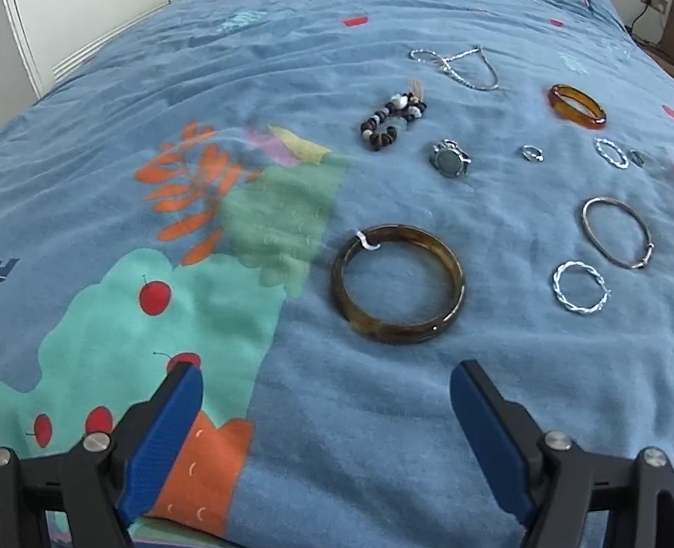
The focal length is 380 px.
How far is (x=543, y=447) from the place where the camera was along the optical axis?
7.0cm

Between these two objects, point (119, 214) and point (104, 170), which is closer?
point (119, 214)

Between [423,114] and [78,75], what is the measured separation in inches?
22.51

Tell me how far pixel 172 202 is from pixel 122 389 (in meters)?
0.137

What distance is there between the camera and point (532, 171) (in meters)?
0.265

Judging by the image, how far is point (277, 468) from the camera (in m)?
0.153

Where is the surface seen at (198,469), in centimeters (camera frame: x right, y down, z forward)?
(-6.3, 9.1, 15.0)

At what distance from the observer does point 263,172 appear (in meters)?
0.259

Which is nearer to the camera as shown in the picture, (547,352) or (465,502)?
(465,502)

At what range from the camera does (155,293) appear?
211 millimetres

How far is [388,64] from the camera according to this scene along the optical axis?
356 mm

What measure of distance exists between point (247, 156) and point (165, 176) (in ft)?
0.222

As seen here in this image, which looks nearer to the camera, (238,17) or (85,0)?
(238,17)

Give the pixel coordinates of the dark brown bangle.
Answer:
(398, 283)

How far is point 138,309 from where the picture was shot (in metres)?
0.204

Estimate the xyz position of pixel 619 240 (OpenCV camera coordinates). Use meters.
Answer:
(0.212, -0.023, 0.224)

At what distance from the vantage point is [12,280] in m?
0.210

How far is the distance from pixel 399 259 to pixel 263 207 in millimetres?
95
